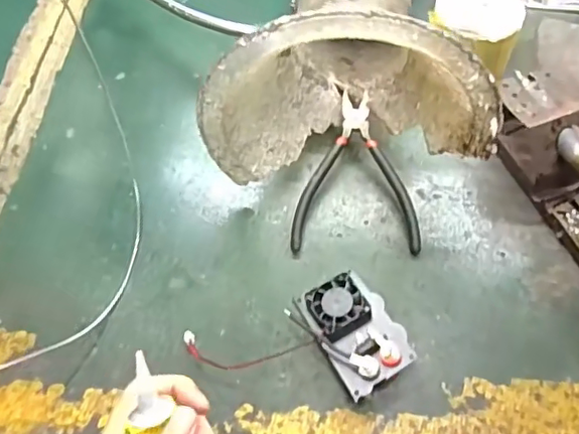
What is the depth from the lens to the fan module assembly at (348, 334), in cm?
42.7
